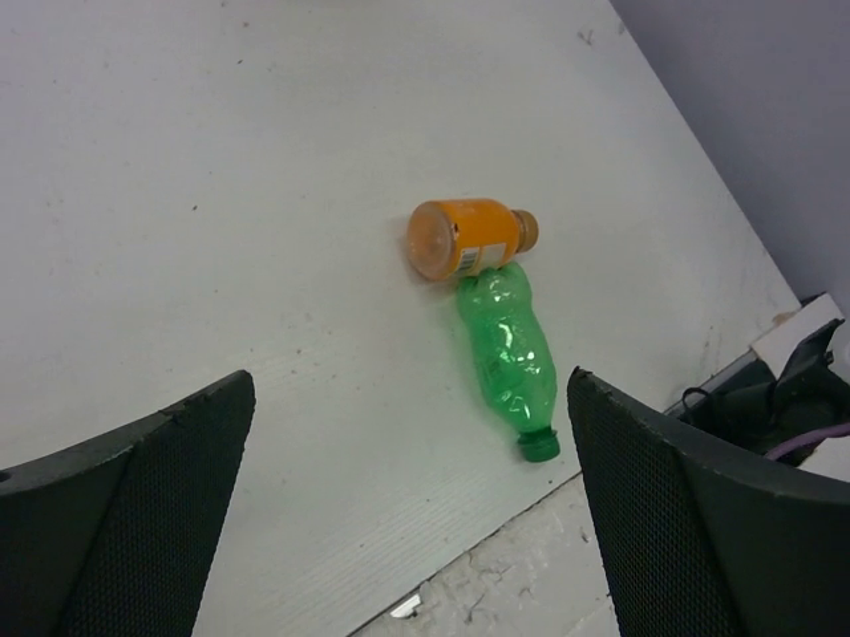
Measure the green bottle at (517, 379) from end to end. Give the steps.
Real size ~ 15.7 cm
Edges: (486, 271), (542, 461)
Size in the image = sqrt((542 - 486)**2 + (461 - 271)**2) = 198 px
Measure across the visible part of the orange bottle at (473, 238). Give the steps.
Real size ~ 6.0 cm
Edges: (471, 200), (475, 275)
Size in the image = sqrt((475 - 471)**2 + (275 - 200)**2) = 75 px
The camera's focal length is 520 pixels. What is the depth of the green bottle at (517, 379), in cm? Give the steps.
Depth = focal length * real size / size in the image = 520 * 15.7 / 198 = 41.2 cm
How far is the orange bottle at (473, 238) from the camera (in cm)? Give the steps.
Depth = focal length * real size / size in the image = 520 * 6.0 / 75 = 41.6 cm
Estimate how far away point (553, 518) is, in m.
0.414
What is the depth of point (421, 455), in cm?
39.4
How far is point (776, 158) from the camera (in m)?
0.669
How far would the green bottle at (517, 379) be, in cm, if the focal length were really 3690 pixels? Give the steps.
Depth = focal length * real size / size in the image = 3690 * 15.7 / 198 = 292.6 cm
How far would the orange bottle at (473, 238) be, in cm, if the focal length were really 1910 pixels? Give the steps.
Depth = focal length * real size / size in the image = 1910 * 6.0 / 75 = 152.8 cm
